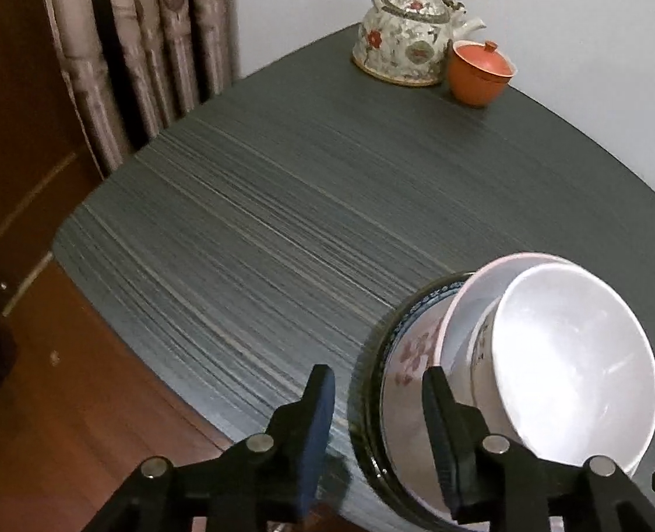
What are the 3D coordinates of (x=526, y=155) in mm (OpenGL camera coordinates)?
(243, 142, -380)

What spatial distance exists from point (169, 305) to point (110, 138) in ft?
2.035

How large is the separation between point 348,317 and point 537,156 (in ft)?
1.079

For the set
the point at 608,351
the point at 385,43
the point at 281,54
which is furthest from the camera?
the point at 281,54

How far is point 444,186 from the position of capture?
0.336 m

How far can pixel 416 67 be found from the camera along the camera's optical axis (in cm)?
39.6

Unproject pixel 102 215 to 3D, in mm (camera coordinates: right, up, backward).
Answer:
(-218, 49, -293)

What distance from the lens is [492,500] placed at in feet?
0.188

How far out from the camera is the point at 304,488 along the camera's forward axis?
0.230ft

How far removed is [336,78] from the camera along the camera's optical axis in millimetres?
415

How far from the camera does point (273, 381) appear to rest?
0.781ft

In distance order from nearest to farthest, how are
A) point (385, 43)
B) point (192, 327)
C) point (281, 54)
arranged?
point (192, 327), point (385, 43), point (281, 54)

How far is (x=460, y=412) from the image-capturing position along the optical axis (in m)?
0.087

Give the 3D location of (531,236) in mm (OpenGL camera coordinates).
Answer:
(203, 31, -317)

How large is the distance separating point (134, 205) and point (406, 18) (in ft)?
1.207

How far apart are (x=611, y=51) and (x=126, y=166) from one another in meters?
0.635

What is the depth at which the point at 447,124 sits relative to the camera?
1.273ft

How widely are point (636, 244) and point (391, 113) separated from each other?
35.6cm

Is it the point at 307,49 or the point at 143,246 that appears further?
the point at 307,49

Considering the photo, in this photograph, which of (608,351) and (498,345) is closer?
(498,345)

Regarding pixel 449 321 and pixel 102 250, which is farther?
pixel 102 250

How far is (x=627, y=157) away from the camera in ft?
1.319

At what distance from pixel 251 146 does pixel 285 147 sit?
3.5 cm
